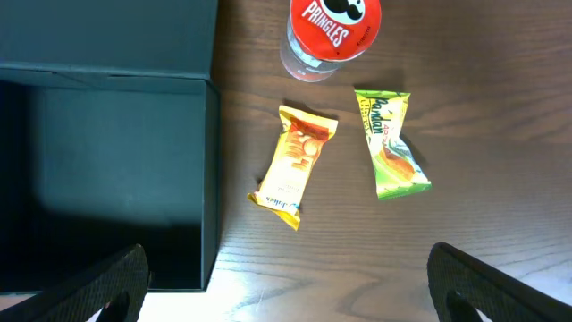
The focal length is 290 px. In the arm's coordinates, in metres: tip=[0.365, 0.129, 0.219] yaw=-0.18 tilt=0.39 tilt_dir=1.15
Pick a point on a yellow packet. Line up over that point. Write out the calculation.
Yellow packet: at (308, 130)
Where the gripper would land: (264, 185)
Offset right in the picture ≈ 0.047 m
Offset up in the picture ≈ 0.056 m
Picture right, in the arm's axes = (cos(yaw), sin(yaw)) = (cos(-0.18), sin(-0.18)) = (0.984, -0.179)
Picture up, in the arm's axes = (-sin(yaw), cos(yaw)) = (0.179, 0.984)
Move = offset right × picture right + offset up × picture up = 0.047 × (0.984, -0.179) + 0.056 × (0.179, 0.984) = (0.056, 0.047) m
New position = tip + move = (0.365, 0.129) + (0.056, 0.047) = (0.421, 0.176) m
Length of the move = √(0.056² + 0.047²) = 0.073 m
Lined up to begin with (within 0.02 m)? 0.073 ≥ 0.02, so no
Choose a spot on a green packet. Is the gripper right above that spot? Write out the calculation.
Green packet: at (402, 180)
Where the gripper would land: (264, 185)
Offset right in the picture ≈ 0.147 m
Offset up in the picture ≈ 0.004 m
Picture right, in the arm's axes = (cos(yaw), sin(yaw)) = (cos(-0.18), sin(-0.18)) = (0.984, -0.179)
Picture up, in the arm's axes = (-sin(yaw), cos(yaw)) = (0.179, 0.984)
Move = offset right × picture right + offset up × picture up = 0.147 × (0.984, -0.179) + 0.004 × (0.179, 0.984) = (0.145, -0.022) m
New position = tip + move = (0.365, 0.129) + (0.145, -0.022) = (0.510, 0.107) m
Length of the move = √(0.145² + (-0.022)²) = 0.147 m
Lined up (within 0.02 m)? 0.147 ≥ 0.02, so no
